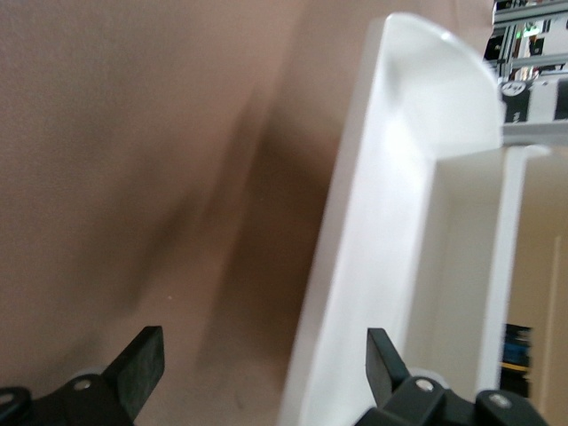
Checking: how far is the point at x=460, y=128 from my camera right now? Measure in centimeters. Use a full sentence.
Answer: Looking through the camera, the point at x=460, y=128 is about 28.6 centimeters away.
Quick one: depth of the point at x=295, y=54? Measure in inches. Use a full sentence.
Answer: From the lens, the point at x=295, y=54 is about 10.6 inches away.
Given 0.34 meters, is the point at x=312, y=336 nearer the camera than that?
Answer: Yes.
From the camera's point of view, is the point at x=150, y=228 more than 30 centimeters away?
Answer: No.
